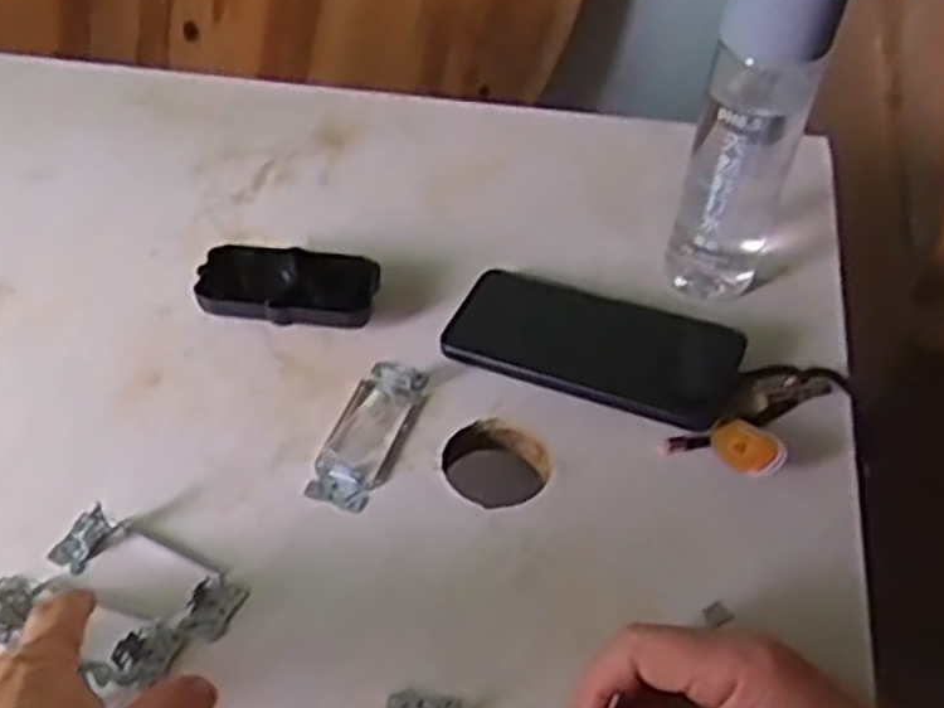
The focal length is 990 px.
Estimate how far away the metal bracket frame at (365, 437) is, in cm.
56.2
